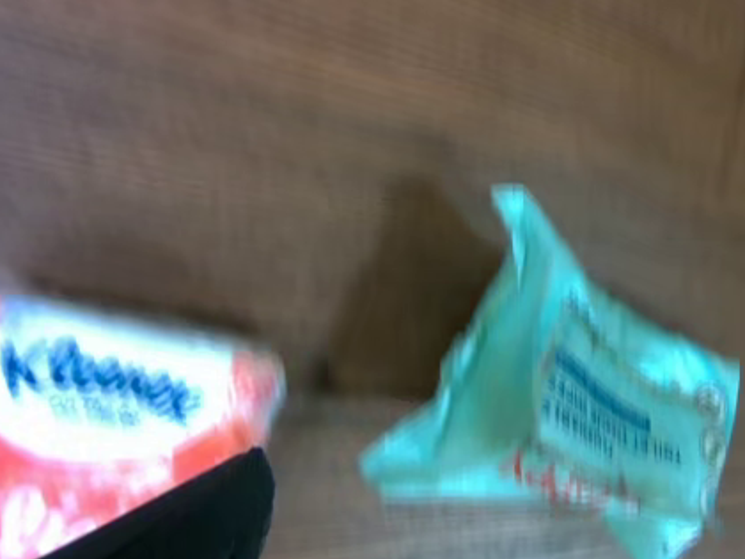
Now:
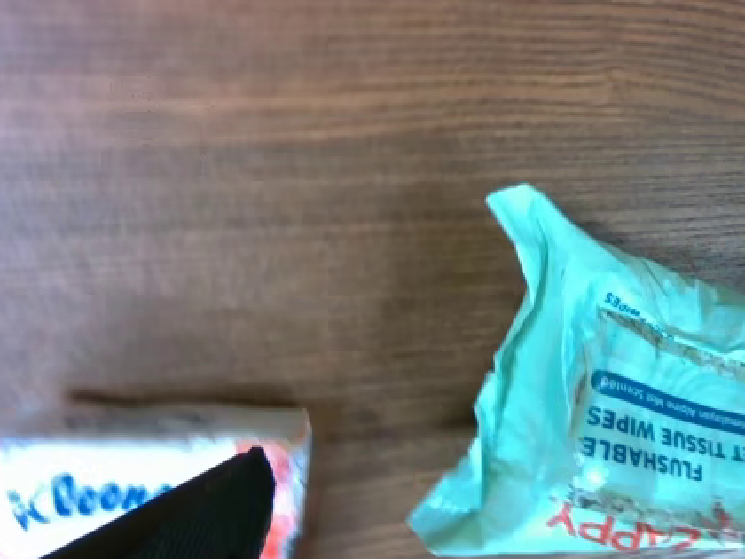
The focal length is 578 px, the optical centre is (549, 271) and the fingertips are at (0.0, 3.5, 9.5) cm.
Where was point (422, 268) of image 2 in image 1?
[401, 243]
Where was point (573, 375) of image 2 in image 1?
[544, 348]
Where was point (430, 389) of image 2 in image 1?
[383, 354]
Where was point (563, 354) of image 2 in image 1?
[537, 329]
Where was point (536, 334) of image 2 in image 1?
[515, 310]
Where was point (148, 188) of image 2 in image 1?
[176, 107]
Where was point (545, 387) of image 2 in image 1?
[519, 352]
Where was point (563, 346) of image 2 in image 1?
[539, 324]
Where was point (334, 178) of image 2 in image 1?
[347, 146]
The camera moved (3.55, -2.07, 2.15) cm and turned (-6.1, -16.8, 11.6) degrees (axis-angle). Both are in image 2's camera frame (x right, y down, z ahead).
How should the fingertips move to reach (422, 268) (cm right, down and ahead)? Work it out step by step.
In image 1: (401, 243)
Lens distortion: small
Corrected for the turn = (401, 243) rotated by (6.1, 16.8, -11.6) degrees = (563, 195)
Parallax in x = 563 - 422 = 141 px
Pixels from centre = 563 - 549 = 14 px
Depth = (focal length × move right - pixels from centre × move ahead) / parallax = (578 × 3.55 - 14 × 2.15) / 141 = (2051.9 - 30.1) / 141 = 2021.8 / 141 = 14.3 cm
Right of the camera = (x - centre x) × depth / focal length = (422 - 549) × 14.3 / 578 = -3.1 cm
Down from the camera = (y - centre y) × depth / focal length = (268 - 271) × 14.3 / 578 = -0.1 cm
From the fingertips = (right, down, depth) - fingertips = (-3.1, -0.1, 14.3) - (0.0, 3.5, 9.5) = (-3.1, -3.6, 4.8) cm
Between the fingers? no
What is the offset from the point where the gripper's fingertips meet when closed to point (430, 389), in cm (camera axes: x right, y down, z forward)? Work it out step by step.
In image 1: (383, 354)
Lens distortion: small
Corrected for the turn = (383, 354) rotated by (6.1, 16.8, -11.6) degrees = (570, 303)
Parallax in x = 570 - 430 = 140 px
Pixels from centre = 570 - 549 = 21 px
Depth = (focal length × move right - pixels from centre × move ahead) / parallax = (578 × 3.55 - 21 × 2.15) / 140 = (2051.9 - 45.15) / 140 = 2006.75 / 140 = 14.3 cm
Right of the camera = (x - centre x) × depth / focal length = (430 - 549) × 14.3 / 578 = -2.9 cm
Down from the camera = (y - centre y) × depth / focal length = (389 - 271) × 14.3 / 578 = 2.9 cm
From the fingertips = (right, down, depth) - fingertips = (-2.9, 2.9, 14.3) - (0.0, 3.5, 9.5) = (-2.9, -0.6, 4.8) cm
Between the fingers? no
